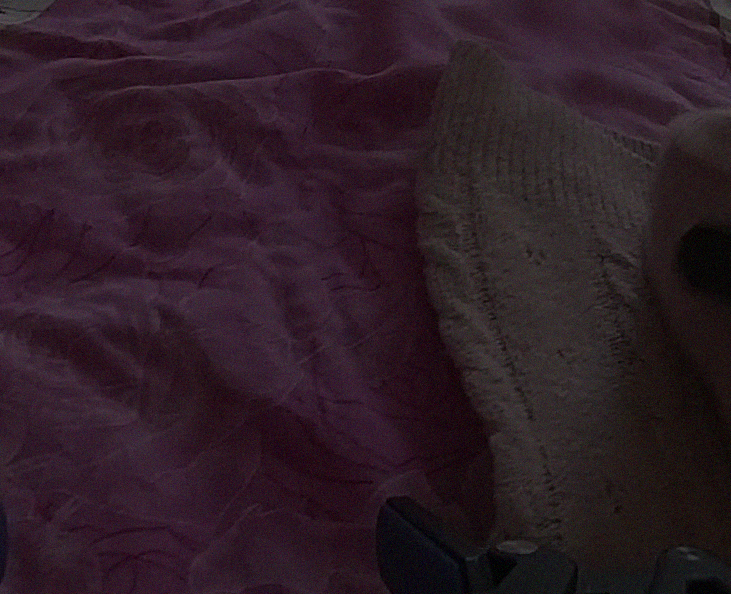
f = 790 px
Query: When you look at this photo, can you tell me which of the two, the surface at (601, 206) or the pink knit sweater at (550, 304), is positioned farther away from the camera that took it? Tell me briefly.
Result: My answer is the surface at (601, 206).
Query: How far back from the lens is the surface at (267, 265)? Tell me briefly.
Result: Close to 26.9 cm.
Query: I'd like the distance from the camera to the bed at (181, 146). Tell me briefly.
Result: The camera is 29.6 cm from the bed at (181, 146).
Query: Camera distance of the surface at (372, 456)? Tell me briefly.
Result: 21.7 cm.
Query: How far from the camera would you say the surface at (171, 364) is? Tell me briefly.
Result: Roughly 23.1 cm from the viewpoint.
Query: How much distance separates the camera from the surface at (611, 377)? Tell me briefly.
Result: I'd say 24.6 cm.
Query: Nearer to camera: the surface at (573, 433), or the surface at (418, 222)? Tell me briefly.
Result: It's the surface at (573, 433).
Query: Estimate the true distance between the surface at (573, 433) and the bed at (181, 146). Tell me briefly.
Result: The distance is about 18.1 cm.
